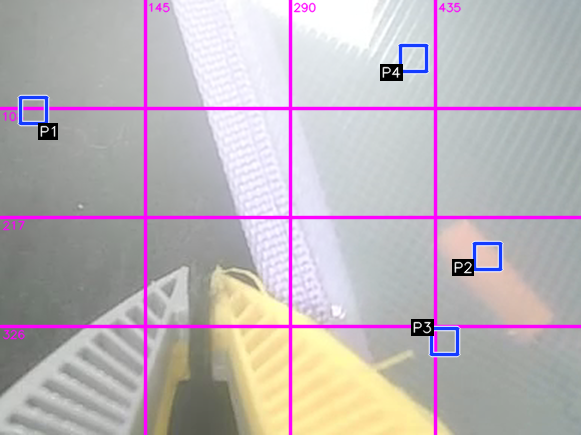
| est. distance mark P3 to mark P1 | 10 centimetres |
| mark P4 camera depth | 15 centimetres |
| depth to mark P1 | 15 centimetres |
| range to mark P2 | 15 centimetres |
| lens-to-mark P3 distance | 15 centimetres |
